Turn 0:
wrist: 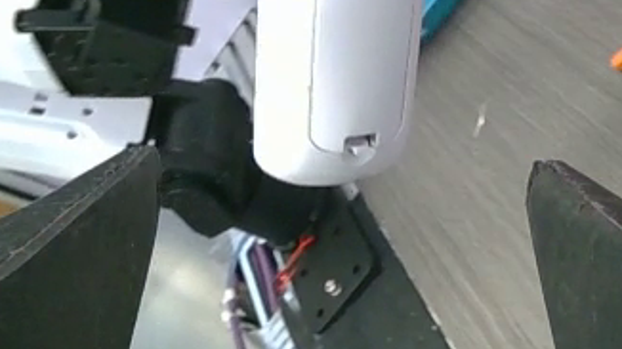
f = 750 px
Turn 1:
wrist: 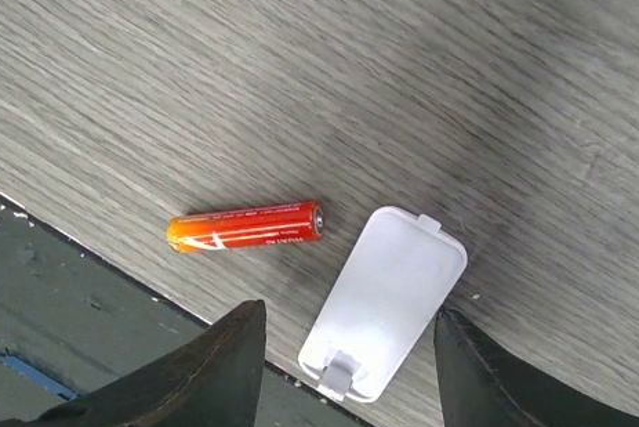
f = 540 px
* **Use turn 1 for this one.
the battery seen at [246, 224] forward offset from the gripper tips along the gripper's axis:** 0.014 meters.
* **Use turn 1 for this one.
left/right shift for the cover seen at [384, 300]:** 0.010 meters to the right.
